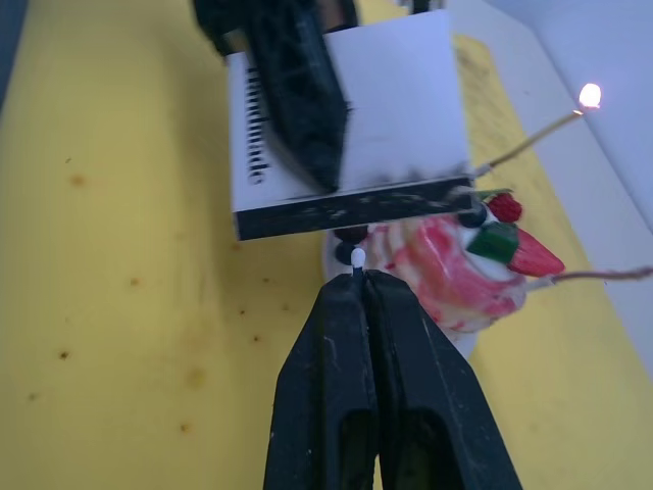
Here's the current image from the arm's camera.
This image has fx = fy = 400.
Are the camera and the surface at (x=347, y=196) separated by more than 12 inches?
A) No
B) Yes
A
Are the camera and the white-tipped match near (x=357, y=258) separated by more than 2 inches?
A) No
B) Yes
B
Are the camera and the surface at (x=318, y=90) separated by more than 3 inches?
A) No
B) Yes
B
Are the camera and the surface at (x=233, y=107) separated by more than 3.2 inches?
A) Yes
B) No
A
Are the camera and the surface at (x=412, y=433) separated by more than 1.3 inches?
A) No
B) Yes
B
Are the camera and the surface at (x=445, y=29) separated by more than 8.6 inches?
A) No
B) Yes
A
